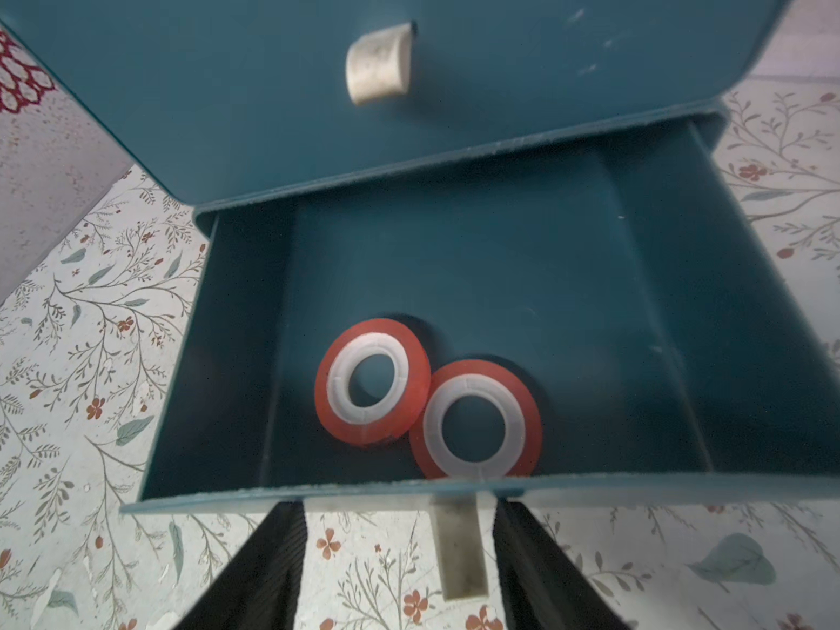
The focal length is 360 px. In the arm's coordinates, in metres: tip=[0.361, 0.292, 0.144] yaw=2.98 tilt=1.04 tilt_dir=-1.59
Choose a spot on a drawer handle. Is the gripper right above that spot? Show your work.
Drawer handle: at (459, 553)
Going straight down, the gripper lands at: (454, 545)
Offset right in the image ≈ 0.013 m
Offset up in the image ≈ -0.005 m
Image right, in the arm's axes = (cos(yaw), sin(yaw)) = (cos(2.98), sin(2.98)) = (-0.987, 0.161)
Image up, in the arm's axes = (-sin(yaw), cos(yaw)) = (-0.161, -0.987)
Move = offset right × image right + offset up × image up = 0.013 × (-0.987, 0.161) + (-0.005) × (-0.161, -0.987) = (-0.012, 0.007) m
New position = tip + move = (0.361, 0.292) + (-0.012, 0.007) = (0.349, 0.299) m
Distance to move = √((-0.012)² + 0.007²) = 0.014 m
Lined up (within 0.02 m)? 0.014 < 0.02, so yes
